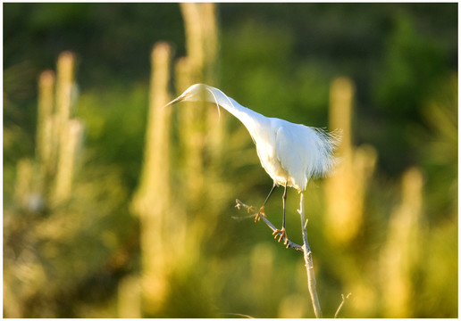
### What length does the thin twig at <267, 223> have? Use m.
0.24 m

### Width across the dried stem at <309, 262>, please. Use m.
0.02 m

